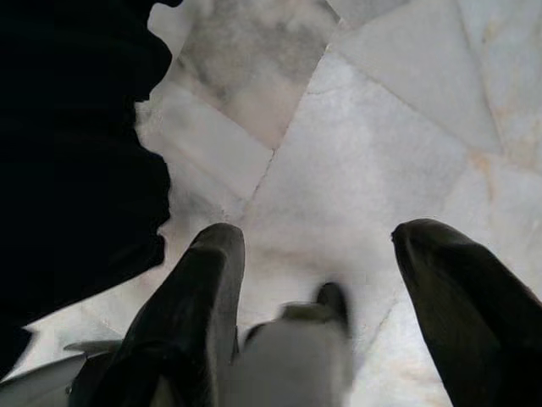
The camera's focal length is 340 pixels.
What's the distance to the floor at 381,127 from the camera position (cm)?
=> Roughly 62.2 centimeters
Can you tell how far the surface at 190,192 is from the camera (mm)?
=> Roughly 723 millimeters
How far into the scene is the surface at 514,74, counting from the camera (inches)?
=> Roughly 22.6 inches
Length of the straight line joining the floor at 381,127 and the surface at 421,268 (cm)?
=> Roughly 58.2 centimeters
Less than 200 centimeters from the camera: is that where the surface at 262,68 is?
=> Yes
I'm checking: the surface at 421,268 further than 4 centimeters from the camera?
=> Yes
